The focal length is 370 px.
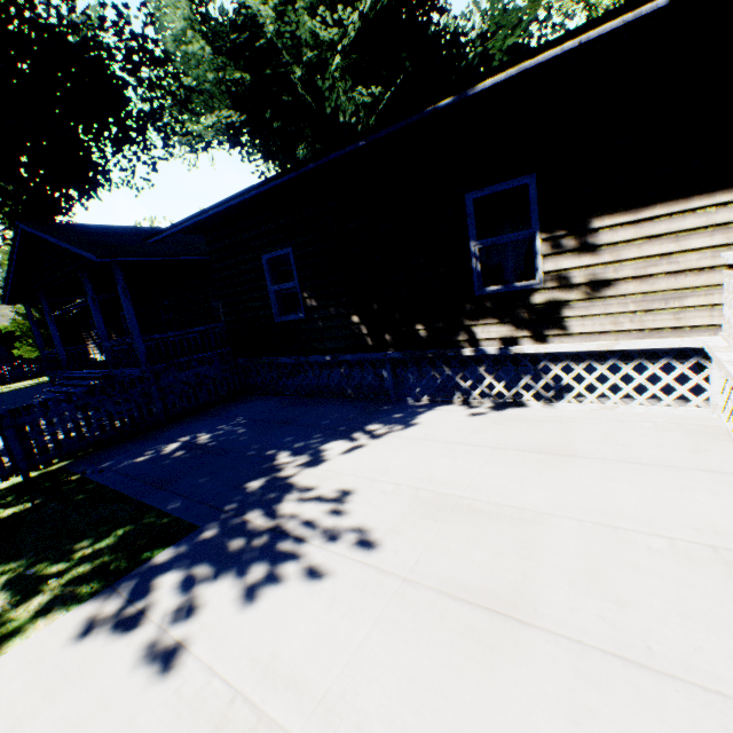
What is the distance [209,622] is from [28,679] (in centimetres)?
124

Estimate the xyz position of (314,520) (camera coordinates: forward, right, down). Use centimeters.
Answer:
(396, -56, 167)

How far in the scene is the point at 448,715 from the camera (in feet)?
6.54

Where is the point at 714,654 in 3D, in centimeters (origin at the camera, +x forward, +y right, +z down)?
(207, 196, 163)

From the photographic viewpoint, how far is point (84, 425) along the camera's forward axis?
10133mm

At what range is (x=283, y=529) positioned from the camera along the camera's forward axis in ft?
12.8

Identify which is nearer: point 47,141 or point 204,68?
point 47,141

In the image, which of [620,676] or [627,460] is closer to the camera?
[620,676]

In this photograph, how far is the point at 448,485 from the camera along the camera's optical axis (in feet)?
13.8

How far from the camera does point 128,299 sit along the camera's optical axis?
37.0 feet

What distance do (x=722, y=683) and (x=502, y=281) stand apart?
14.9 metres

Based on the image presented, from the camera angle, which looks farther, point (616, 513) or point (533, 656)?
point (616, 513)

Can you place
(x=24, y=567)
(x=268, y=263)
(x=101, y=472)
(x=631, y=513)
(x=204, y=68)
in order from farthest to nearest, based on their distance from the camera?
1. (x=204, y=68)
2. (x=268, y=263)
3. (x=101, y=472)
4. (x=24, y=567)
5. (x=631, y=513)

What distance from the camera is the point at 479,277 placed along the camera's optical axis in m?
6.04

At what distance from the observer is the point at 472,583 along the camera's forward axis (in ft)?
9.24

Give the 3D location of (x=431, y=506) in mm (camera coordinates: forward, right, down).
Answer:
(3863, 682, 1479)

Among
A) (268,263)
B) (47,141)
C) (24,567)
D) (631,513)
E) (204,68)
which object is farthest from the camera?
(204,68)

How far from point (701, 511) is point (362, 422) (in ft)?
15.3

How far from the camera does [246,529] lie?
4.00m

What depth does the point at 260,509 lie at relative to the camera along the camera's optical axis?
4371 millimetres

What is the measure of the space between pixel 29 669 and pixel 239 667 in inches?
66.1

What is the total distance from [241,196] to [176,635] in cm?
671

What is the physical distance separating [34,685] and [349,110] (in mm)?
34795
